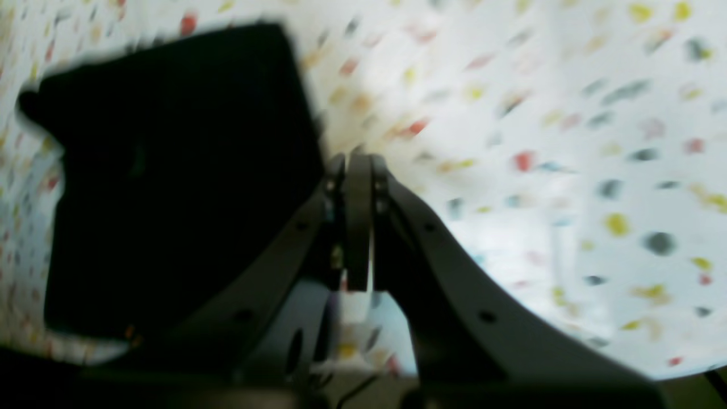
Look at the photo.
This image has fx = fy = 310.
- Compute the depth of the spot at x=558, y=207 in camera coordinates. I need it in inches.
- about 7.0 inches
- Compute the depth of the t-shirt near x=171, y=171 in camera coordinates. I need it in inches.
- about 8.3 inches
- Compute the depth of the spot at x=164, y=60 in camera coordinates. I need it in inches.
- about 8.1 inches
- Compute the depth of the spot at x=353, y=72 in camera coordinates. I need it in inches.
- about 7.6 inches
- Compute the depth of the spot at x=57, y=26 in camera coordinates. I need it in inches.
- about 9.2 inches
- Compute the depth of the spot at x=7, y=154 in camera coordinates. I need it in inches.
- about 10.2 inches
